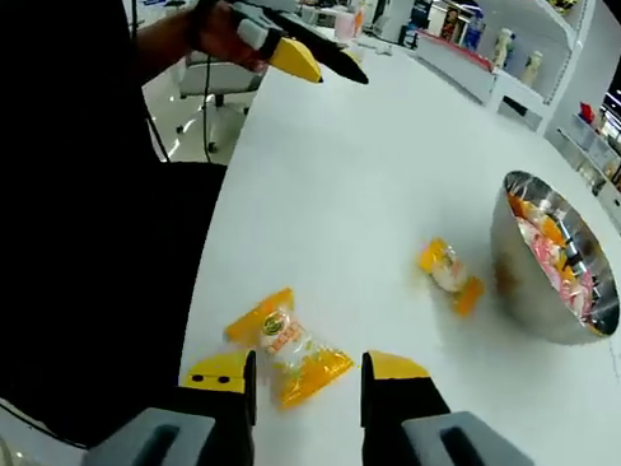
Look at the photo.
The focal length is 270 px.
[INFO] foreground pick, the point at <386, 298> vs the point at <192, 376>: point at <192, 376>
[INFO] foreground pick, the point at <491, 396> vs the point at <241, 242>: point at <491, 396>
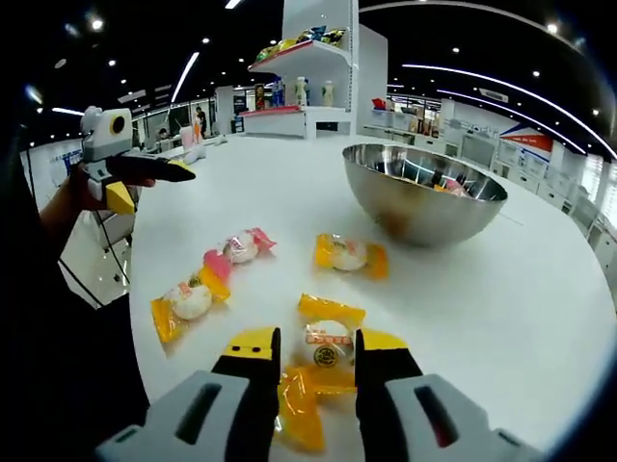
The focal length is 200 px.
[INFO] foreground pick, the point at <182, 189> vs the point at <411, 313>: point at <411, 313>
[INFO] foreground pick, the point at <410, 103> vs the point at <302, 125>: point at <302, 125>
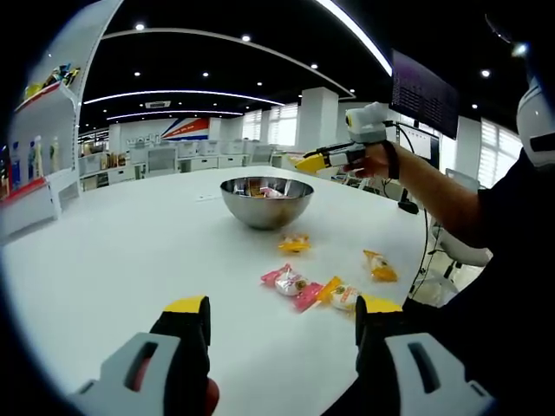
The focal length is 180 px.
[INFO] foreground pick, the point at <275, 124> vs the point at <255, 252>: point at <255, 252>
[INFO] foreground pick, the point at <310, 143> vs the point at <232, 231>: point at <232, 231>
